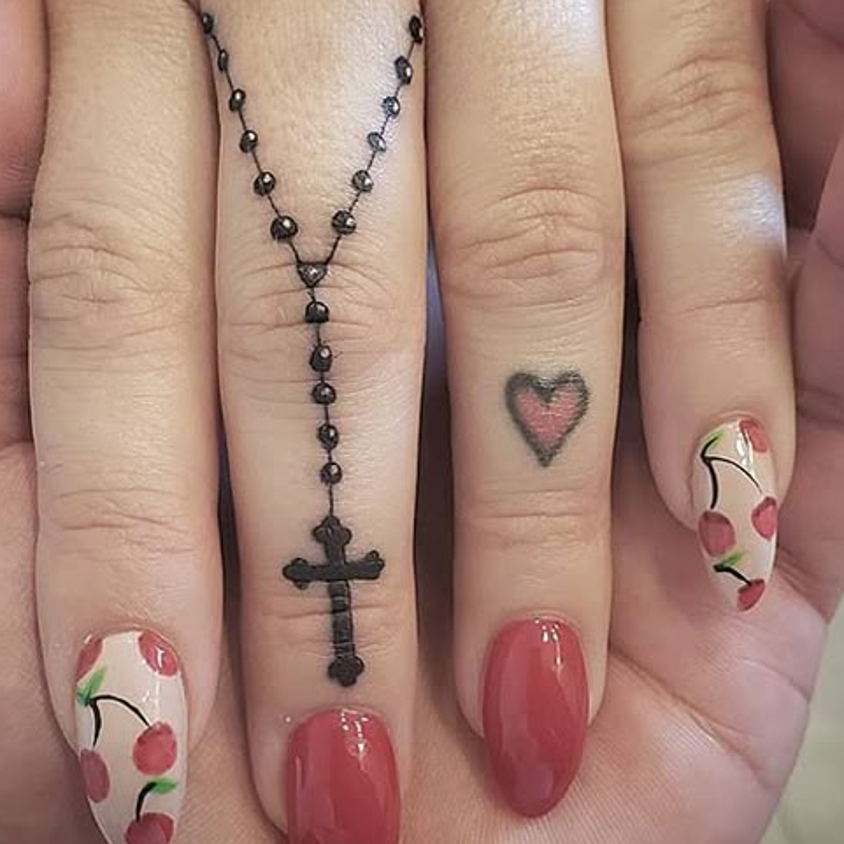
Input: Would a 2 centimeters slot accommodate the cross tattoo at (337, 590) widthwise? (yes/no)
Output: yes
Input: Report the longest visible dimension of the tattooed bead chain. I need it in centimetres.
Output: 6.2
Input: how long the cross tattoo at (337, 590) in real life
I need it in centimetres.
Output: 1.6
Input: how far away is the heart tattoo at (546, 409) from the camera in this shot
I need it in centimetres.
Output: 19.9
